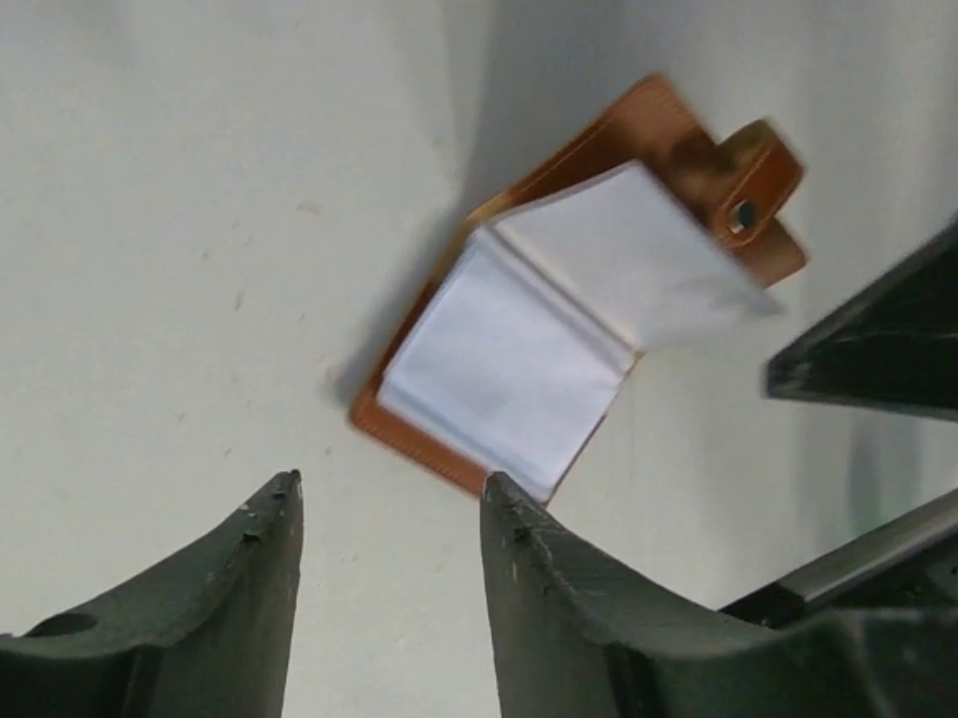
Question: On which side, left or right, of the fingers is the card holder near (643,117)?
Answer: right

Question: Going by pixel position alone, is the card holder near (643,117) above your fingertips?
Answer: Yes.

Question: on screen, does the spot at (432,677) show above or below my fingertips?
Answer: Below.

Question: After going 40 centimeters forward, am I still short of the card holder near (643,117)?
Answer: No.

